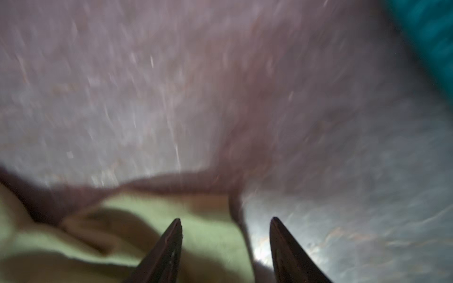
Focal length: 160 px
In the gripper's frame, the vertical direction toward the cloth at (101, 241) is down.
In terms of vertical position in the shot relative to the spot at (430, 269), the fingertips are further up.
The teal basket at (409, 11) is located 151 mm from the end effector's fingertips.
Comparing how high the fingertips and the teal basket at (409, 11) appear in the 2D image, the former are lower.
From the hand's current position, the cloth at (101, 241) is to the left.
